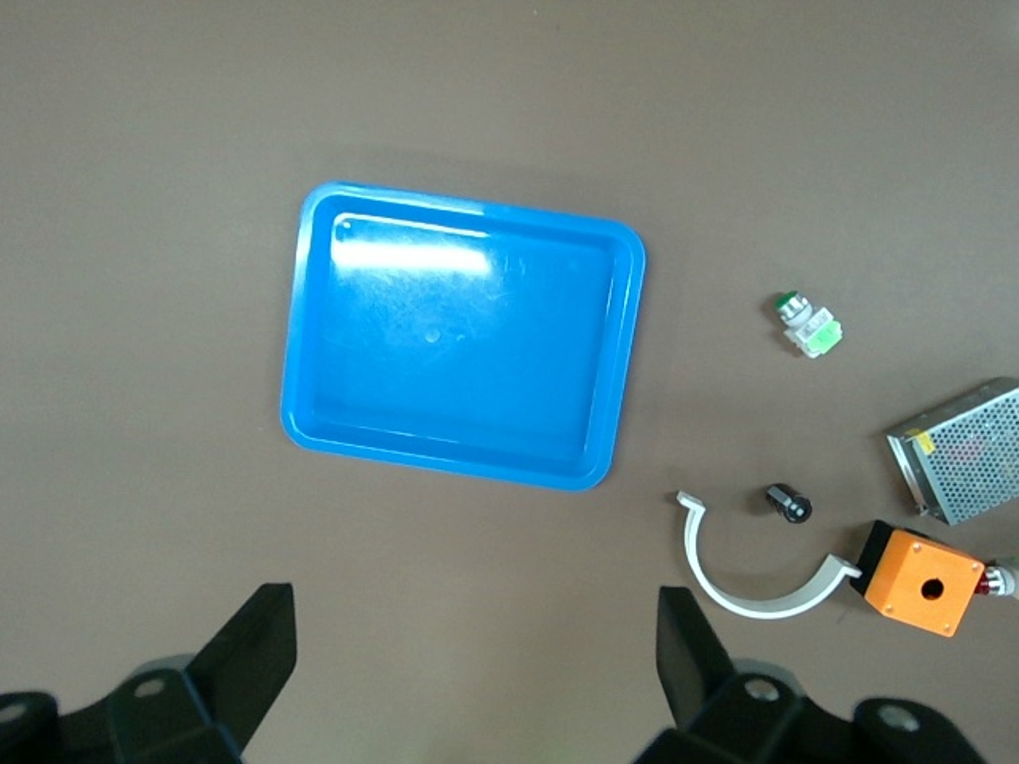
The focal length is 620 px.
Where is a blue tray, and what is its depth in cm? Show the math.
Pixel: (462, 338)
Endpoints: (291, 309), (628, 361)
Apparent span = √((628 − 291)² + (361 − 309)²) = 341 px
Physical span ≈ 33.2 cm
Depth = focal length × physical span / apparent span = 620 × 33.2 / 341 = 60.4 cm
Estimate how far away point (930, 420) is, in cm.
59.6
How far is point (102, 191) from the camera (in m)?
0.623
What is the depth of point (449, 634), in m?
0.668
